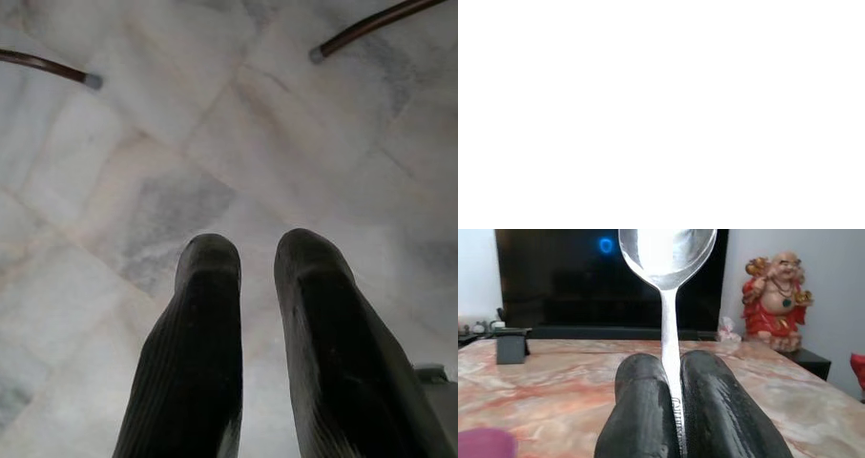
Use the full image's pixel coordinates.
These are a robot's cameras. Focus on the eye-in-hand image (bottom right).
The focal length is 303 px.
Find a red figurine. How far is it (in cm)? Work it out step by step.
Pixel: (776, 297)
Edge pixels: (742, 302), (810, 302)
Apparent span = 810 - 742 = 68 px
Actual span ≈ 27.1 cm
Depth = focal length × actual span / apparent span = 303 × 27.1 / 68 = 120.8 cm
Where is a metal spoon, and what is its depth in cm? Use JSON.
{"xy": [669, 233], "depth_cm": 12.5}
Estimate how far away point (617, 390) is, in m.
0.082
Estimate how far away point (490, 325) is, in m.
1.419
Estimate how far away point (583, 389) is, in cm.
50.9
